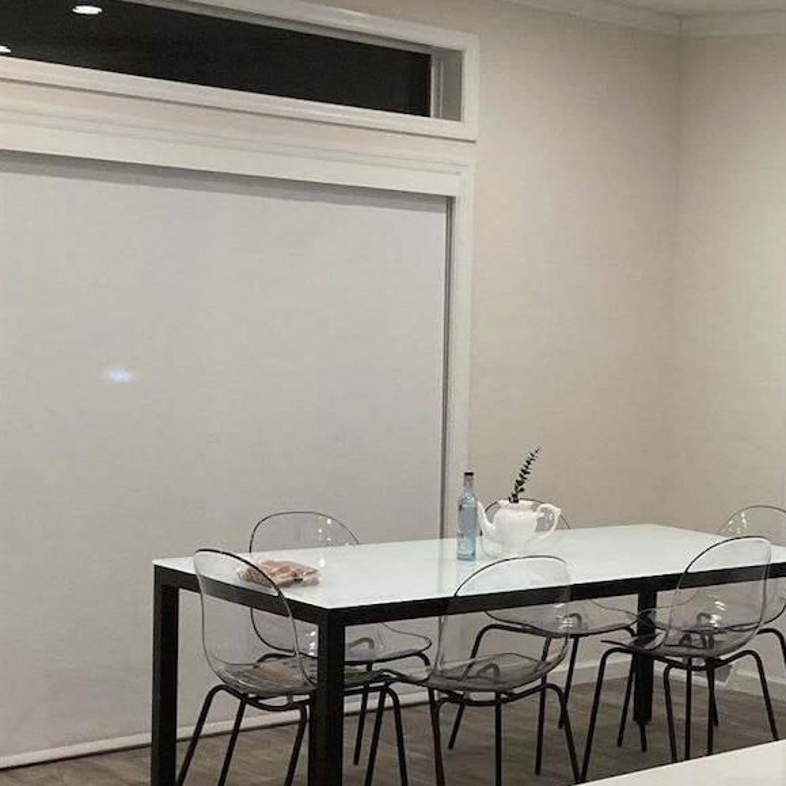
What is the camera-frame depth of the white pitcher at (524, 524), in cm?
564.1
